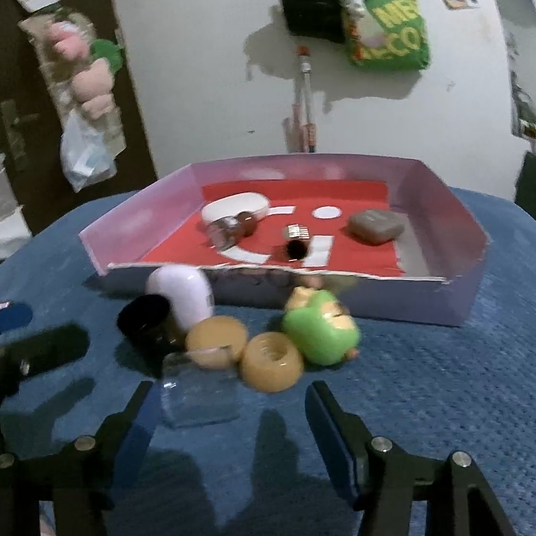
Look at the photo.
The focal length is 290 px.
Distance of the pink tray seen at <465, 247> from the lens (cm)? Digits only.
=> 15
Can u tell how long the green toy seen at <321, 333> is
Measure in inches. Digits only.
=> 2
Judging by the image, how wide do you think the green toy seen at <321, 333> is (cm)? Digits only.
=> 3
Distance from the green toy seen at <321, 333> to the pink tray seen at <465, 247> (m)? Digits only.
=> 0.13
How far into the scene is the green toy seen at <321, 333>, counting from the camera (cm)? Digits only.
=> 15
